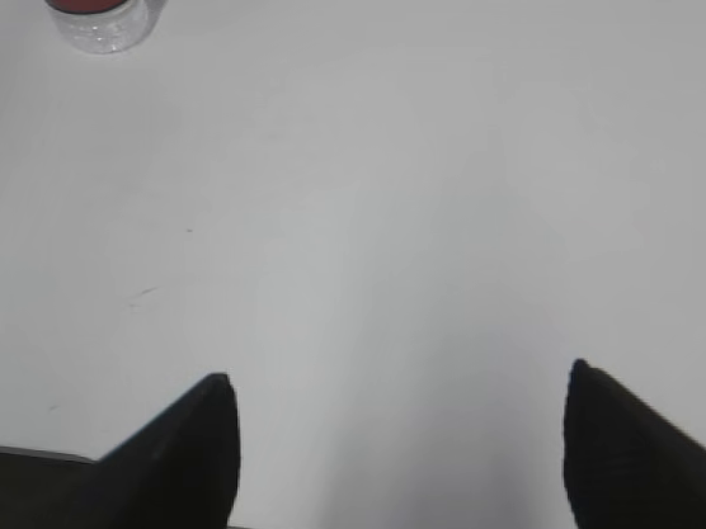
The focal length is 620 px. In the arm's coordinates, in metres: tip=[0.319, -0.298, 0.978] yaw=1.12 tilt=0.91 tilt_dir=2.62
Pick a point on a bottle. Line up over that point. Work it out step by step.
Bottle: at (99, 26)
Going straight down, the gripper lands at: (359, 526)
Gap right in the picture ~ -0.178 m
Gap up in the picture ~ 0.313 m
Picture right, in the arm's axes = (cos(yaw), sin(yaw)) = (cos(1.12), sin(1.12)) = (0.436, 0.900)
Picture up, in the arm's axes = (-sin(yaw), cos(yaw)) = (-0.900, 0.436)
Move = gap right * picture right + gap up * picture up = -0.178 * (0.436, 0.900) + 0.313 * (-0.900, 0.436) = (-0.359, -0.024) m
Target = tip + move = (0.319, -0.298) + (-0.359, -0.024) = (-0.040, -0.322) m
Length of the move = sqrt((-0.359)**2 + (-0.024)**2) = 0.360 m
Lined up already (within 0.02 m)? 0.360 >= 0.02, so no
